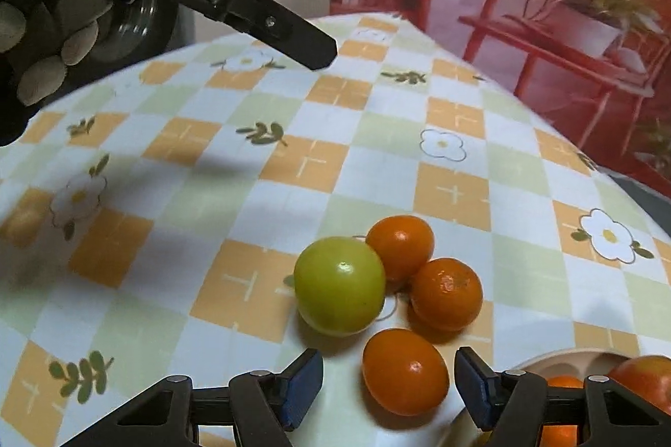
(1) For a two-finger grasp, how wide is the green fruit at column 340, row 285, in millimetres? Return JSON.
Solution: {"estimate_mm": 43}
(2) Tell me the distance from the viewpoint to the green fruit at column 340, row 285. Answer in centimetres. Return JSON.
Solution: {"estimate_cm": 16}
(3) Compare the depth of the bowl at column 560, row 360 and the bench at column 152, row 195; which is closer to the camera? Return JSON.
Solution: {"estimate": "bowl"}
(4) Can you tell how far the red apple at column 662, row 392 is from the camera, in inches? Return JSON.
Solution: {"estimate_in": 5}
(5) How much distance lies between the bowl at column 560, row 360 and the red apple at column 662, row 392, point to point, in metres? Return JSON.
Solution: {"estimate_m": 0.06}
